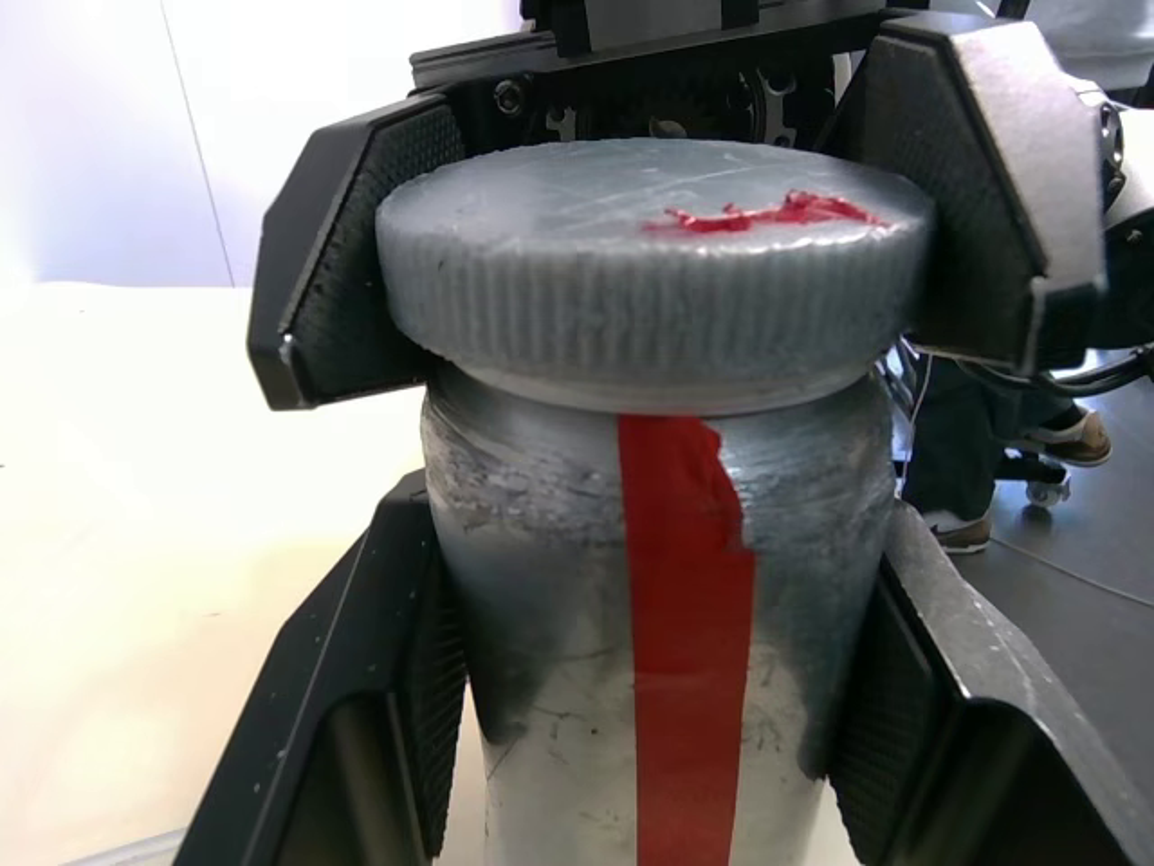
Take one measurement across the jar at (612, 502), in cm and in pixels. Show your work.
True span: about 4.3 cm
Edges: (430, 502), (891, 502)
Span in the image = 891 - 430 = 461 px
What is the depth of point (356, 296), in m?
0.063
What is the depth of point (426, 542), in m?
0.071
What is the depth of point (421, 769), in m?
0.066
